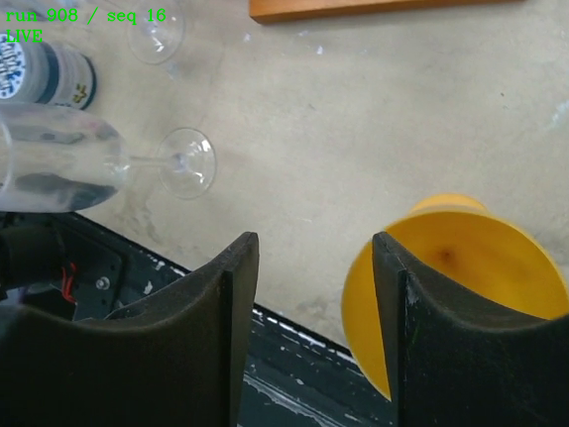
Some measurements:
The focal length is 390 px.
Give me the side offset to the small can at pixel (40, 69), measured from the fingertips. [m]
Left 0.253 m.
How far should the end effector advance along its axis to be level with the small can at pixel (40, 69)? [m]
0.231 m.
